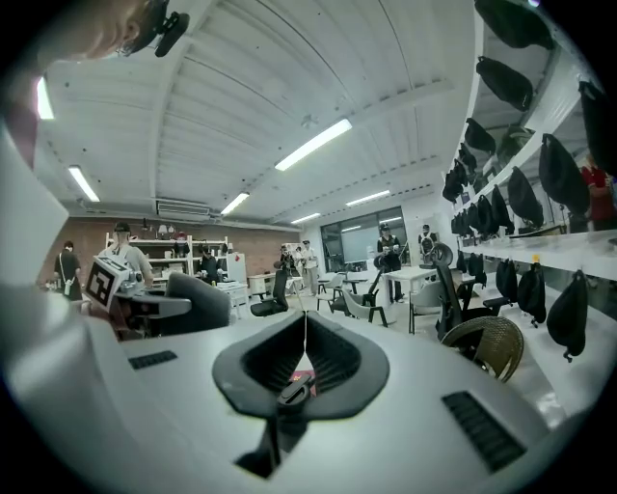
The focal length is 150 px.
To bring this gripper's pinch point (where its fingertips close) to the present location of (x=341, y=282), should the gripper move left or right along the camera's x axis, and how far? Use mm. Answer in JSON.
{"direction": "right", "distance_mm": 614}

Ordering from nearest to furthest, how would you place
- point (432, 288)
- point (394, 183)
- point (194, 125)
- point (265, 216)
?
point (432, 288) < point (194, 125) < point (394, 183) < point (265, 216)

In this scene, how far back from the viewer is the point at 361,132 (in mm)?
1833

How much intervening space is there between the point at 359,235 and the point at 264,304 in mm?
3439

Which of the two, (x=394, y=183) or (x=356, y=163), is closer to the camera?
(x=356, y=163)

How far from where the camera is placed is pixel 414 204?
380.1 cm

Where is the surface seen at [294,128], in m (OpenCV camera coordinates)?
(-0.188, -1.534, 1.698)

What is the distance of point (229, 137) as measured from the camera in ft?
5.381

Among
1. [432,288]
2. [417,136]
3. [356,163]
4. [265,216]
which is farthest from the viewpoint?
[265,216]

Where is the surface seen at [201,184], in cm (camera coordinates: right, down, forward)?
(-225.1, -118.5, 256.2)

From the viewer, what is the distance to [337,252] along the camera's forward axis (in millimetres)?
4591

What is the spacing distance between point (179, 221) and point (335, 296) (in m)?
4.333

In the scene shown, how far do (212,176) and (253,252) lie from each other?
2889mm

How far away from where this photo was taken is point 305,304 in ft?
11.318

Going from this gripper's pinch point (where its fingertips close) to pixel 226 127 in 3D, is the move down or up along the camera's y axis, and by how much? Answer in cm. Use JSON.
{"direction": "up", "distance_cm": 153.0}

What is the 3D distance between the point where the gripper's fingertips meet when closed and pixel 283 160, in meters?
2.112

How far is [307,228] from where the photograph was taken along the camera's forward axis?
192.28 inches

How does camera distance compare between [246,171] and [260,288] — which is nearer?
[246,171]

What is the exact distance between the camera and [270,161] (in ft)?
7.654

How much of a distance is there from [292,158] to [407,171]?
2.628 metres

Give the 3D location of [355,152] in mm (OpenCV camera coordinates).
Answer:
(847, -1583, 2319)

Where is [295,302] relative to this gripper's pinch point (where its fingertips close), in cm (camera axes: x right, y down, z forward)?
(-31.9, 152.3, 341.6)

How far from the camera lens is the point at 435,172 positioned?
108.38 inches

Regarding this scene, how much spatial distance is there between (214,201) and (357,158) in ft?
11.722

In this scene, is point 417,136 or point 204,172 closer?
point 417,136

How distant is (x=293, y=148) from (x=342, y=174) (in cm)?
136.8

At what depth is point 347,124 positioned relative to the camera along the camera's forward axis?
4.305 ft
